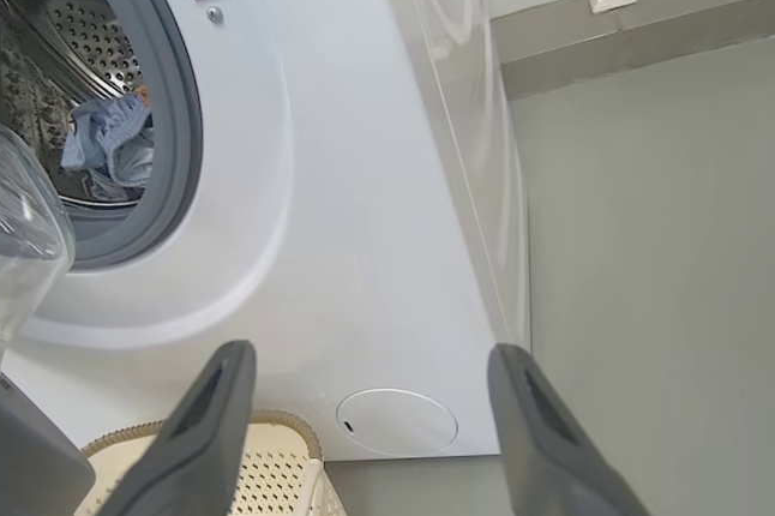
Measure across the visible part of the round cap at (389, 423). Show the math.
Physical size ≈ 9.8 cm
Edge pixels: (340, 423), (456, 423)
Size in pixels = 456 − 340 = 116 px
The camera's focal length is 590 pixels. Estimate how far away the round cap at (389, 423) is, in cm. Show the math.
Depth = focal length × physical size ÷ size in pixels = 590 × 9.8 ÷ 116 = 49.8 cm
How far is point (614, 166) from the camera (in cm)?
74.8
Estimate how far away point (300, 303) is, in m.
0.41
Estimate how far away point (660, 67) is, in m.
0.90
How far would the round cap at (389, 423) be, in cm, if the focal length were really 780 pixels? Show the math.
Depth = focal length × physical size ÷ size in pixels = 780 × 9.8 ÷ 116 = 65.9 cm
